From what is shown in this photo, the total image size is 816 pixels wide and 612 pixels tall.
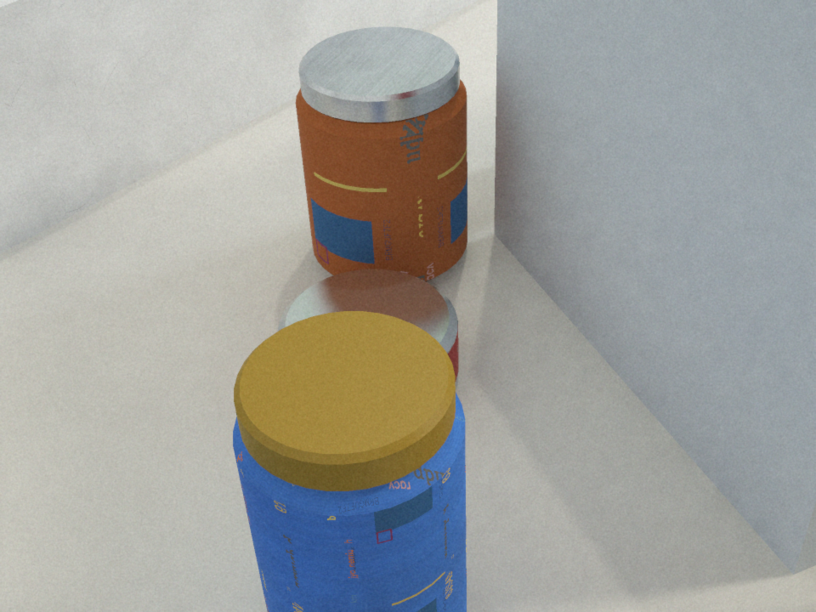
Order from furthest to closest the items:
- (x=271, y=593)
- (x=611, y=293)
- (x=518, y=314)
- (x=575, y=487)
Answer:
(x=518, y=314) → (x=611, y=293) → (x=575, y=487) → (x=271, y=593)

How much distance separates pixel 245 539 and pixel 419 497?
16.0cm

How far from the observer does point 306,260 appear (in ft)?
1.942

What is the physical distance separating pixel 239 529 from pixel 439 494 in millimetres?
161

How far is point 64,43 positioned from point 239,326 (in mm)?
191

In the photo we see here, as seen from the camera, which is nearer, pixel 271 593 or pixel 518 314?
pixel 271 593

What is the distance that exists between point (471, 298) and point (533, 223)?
51 mm

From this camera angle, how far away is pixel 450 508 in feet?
1.054

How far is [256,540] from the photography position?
0.332 meters

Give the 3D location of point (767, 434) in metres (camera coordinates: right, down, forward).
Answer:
(0.138, 0.049, 0.406)

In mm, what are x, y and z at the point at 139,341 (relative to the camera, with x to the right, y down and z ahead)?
(-138, 18, 543)

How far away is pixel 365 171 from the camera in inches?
20.31

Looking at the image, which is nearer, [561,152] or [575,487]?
[575,487]

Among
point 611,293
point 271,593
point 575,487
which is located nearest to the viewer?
point 271,593

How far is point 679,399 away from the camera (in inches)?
18.16

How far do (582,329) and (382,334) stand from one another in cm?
22.6

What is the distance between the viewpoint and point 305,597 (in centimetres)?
32.7

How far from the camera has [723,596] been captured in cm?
41.0

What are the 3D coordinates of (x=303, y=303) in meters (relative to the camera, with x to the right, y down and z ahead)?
(-0.050, -0.001, 0.506)

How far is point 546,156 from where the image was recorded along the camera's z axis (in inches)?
20.26

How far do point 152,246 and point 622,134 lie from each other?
29.2 cm

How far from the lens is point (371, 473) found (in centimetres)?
29.2

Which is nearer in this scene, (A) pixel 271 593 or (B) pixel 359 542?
(B) pixel 359 542
